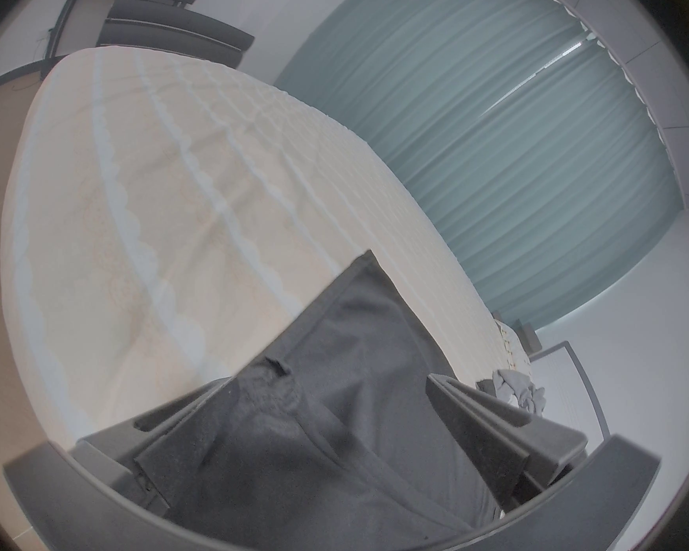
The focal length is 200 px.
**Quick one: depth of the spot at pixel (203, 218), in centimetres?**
13.3cm

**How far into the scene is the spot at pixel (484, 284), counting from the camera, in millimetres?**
1482mm

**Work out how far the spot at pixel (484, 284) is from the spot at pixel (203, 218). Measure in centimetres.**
184.1cm

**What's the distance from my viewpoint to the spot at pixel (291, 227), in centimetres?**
20.3cm

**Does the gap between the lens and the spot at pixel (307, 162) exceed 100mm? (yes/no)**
Yes

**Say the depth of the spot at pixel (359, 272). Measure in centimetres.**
23.8cm

